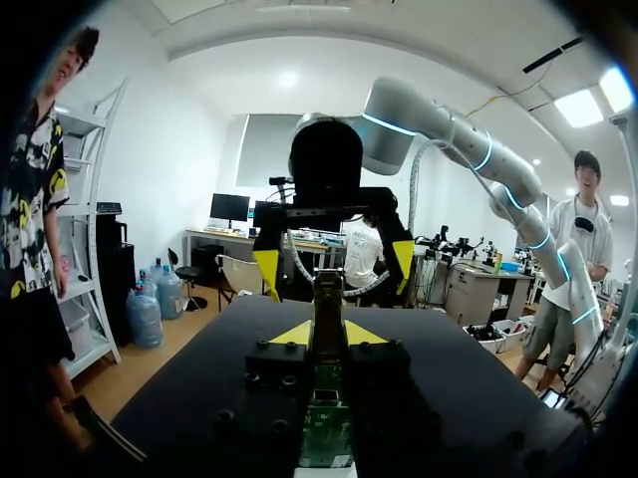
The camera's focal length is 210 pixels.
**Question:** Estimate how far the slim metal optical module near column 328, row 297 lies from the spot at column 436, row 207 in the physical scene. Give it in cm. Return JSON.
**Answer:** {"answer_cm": 314}

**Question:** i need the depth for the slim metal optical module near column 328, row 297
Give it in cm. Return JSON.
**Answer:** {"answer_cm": 10}

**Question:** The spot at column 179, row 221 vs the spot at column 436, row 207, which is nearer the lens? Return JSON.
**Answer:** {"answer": "spot at column 179, row 221"}

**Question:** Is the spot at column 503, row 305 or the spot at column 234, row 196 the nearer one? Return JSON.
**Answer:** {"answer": "spot at column 503, row 305"}

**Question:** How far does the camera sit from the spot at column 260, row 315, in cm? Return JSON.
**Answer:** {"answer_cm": 51}

